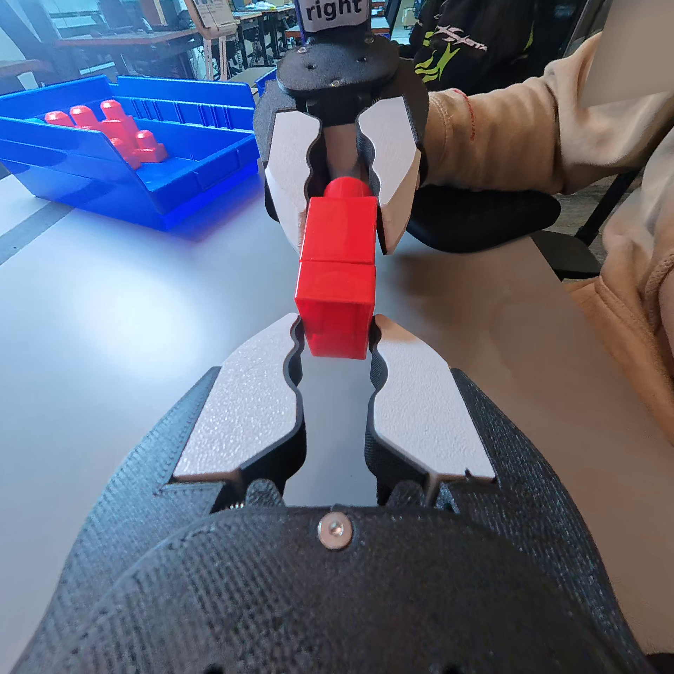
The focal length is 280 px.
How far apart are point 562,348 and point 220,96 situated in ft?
1.667

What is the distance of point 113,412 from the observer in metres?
0.188

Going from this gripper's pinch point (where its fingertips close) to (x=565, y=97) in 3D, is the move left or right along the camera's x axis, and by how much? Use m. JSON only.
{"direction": "right", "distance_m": 0.212}

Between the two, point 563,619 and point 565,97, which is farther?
point 565,97

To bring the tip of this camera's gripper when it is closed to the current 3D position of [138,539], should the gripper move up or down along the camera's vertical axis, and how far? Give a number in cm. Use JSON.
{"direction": "down", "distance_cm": 4.6}

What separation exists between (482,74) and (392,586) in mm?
1030

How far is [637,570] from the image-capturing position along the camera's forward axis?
0.424ft

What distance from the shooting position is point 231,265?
28.9cm

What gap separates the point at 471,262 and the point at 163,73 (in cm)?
430.6

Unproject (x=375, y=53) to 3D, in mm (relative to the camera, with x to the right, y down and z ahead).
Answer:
(23, -167, 166)

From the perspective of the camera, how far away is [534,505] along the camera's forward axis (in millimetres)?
58

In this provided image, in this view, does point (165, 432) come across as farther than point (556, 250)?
No

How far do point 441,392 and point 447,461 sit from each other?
2.3cm

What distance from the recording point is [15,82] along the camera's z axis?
4.502 feet

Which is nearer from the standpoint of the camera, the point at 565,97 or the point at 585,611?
the point at 585,611

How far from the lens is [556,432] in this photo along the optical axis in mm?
171

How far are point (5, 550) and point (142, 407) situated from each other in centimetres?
8.4

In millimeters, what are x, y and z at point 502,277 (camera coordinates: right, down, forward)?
(154, -56, 264)

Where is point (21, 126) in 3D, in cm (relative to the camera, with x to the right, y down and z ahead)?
(-32.1, -21.4, 28.8)

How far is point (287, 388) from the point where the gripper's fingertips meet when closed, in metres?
0.066

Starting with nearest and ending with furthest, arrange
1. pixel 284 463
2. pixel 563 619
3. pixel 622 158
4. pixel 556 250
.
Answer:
pixel 563 619 < pixel 284 463 < pixel 622 158 < pixel 556 250

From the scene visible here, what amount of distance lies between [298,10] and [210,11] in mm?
1008

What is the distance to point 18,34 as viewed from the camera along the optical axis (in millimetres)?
2382

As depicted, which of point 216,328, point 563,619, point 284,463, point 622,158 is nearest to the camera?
point 563,619

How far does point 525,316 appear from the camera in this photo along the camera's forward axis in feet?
0.761

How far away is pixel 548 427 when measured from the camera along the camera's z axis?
173 millimetres

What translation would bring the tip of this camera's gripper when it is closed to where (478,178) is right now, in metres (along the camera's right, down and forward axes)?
(0.148, -0.156, 0.151)
